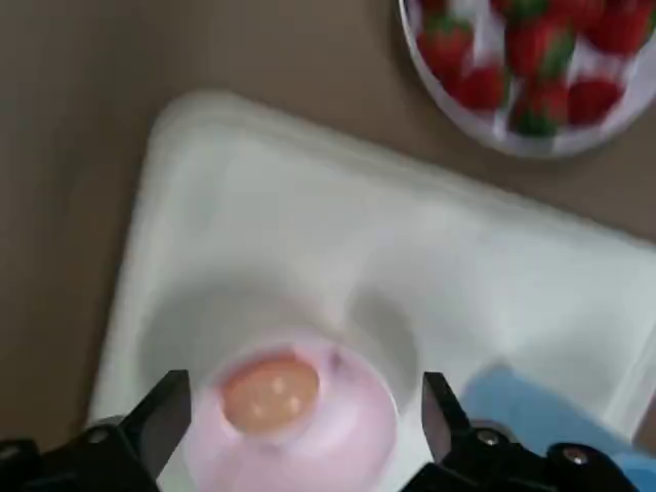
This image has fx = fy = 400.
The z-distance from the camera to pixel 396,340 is 26.2 cm.
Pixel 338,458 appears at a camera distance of 26.0 cm.
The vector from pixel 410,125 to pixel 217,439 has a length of 21.1 cm.
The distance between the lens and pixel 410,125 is 23.3 cm.
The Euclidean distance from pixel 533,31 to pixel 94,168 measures 24.7 cm.
